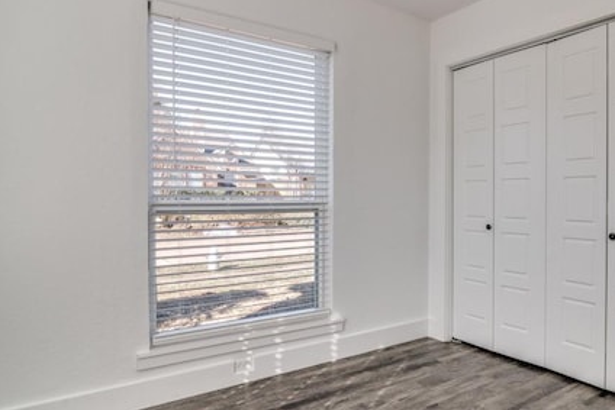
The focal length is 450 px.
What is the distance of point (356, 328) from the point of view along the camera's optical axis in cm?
338

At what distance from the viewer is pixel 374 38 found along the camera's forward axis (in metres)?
3.46

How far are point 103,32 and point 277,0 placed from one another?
1.09 metres

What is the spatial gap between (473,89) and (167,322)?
2758 mm

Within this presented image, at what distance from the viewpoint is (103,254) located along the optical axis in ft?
8.47

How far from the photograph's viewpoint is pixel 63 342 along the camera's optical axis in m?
2.49

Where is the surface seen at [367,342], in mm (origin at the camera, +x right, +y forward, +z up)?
(475, 3416, -1067)

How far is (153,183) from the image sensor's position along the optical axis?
2.73m

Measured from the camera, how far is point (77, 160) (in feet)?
8.31

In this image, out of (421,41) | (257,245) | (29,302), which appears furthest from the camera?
(421,41)

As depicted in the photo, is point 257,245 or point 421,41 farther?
point 421,41

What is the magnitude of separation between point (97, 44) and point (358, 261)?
2.14 meters

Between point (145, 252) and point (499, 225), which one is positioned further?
point (499, 225)

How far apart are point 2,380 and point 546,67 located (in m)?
3.61

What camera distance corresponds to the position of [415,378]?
288 cm

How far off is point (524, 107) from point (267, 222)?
1.98 meters

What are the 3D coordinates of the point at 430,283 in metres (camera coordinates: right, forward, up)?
(1.06, 3.74, -0.68)

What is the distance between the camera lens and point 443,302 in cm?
361

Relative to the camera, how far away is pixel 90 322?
255cm

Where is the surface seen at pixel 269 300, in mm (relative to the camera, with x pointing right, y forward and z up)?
(-245, 3089, -650)

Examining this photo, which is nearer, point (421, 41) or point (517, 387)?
point (517, 387)

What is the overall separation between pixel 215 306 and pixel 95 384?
2.40ft

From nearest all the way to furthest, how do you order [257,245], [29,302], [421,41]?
[29,302] → [257,245] → [421,41]
